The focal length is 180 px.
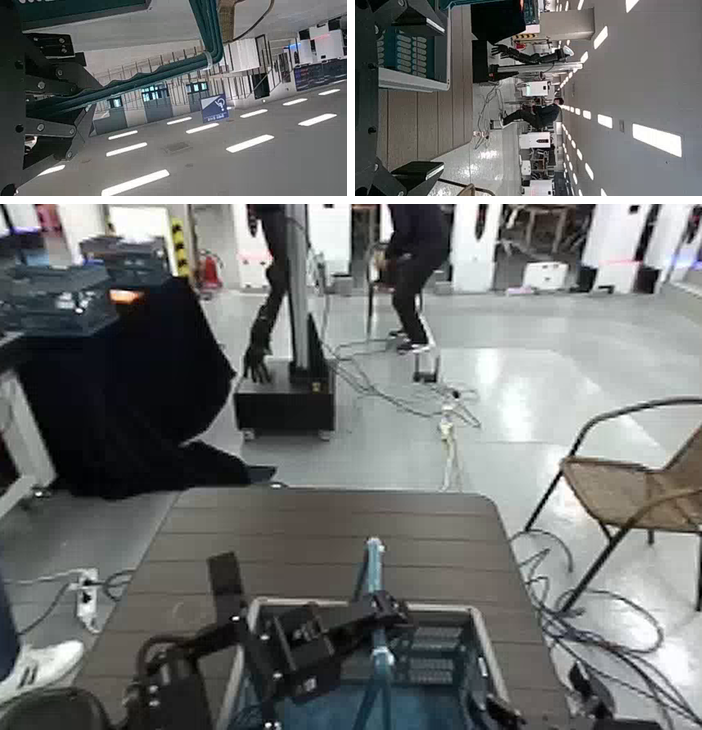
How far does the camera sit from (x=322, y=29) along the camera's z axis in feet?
16.472

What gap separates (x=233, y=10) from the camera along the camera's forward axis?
1669 millimetres

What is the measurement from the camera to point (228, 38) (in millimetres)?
1768
